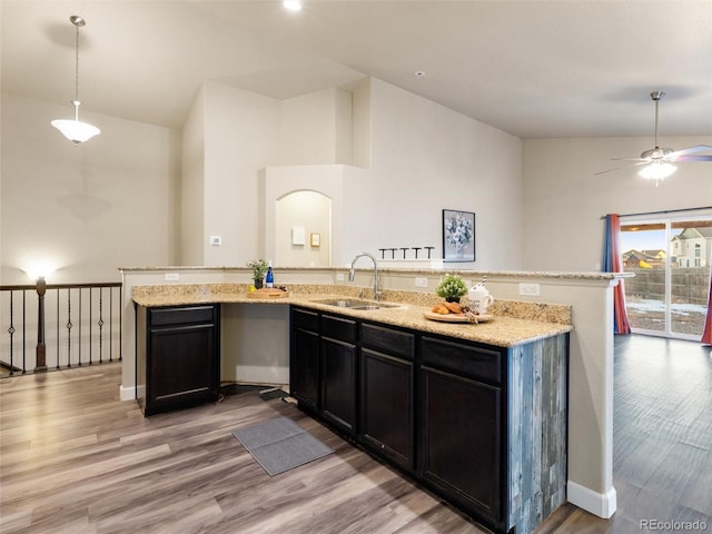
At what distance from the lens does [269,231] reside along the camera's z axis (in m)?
4.74

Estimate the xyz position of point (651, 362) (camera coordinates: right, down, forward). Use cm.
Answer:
(377, 121, 469)

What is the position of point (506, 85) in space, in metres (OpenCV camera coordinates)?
(1.90, -2.29, 4.63)

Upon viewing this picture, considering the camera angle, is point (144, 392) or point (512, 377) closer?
point (512, 377)

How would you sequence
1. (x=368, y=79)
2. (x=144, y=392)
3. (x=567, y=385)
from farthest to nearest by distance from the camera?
(x=368, y=79) → (x=144, y=392) → (x=567, y=385)

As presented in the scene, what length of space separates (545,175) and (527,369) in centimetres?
637

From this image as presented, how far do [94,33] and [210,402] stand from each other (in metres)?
3.71

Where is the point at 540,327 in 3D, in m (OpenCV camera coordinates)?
(0.95, 0.31, 1.89)

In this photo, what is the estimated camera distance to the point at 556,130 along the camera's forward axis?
633cm

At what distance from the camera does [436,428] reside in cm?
191

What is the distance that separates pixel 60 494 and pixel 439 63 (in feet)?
16.1

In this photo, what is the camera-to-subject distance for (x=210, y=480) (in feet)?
7.04

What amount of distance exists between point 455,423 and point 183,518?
1430 mm

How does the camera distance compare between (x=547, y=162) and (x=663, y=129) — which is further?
(x=547, y=162)

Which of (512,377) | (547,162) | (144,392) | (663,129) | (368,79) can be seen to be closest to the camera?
(512,377)

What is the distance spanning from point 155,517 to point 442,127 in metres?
5.57

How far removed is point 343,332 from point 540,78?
3929 millimetres

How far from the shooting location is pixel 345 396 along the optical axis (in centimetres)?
255

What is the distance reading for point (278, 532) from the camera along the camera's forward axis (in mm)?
1732

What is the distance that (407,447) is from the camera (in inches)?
81.4

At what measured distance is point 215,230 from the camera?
4703 mm

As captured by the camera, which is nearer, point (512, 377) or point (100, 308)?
point (512, 377)

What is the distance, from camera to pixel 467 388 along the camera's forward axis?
1755 millimetres
